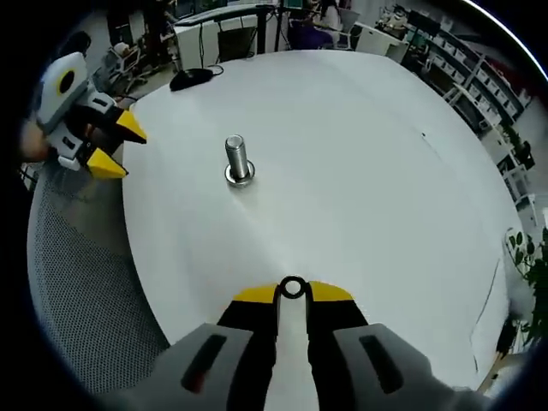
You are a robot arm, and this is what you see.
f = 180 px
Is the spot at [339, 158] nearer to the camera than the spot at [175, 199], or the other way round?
the spot at [175, 199]
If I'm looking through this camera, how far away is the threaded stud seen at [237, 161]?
about 17.9 cm
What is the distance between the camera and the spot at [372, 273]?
about 18.3 cm
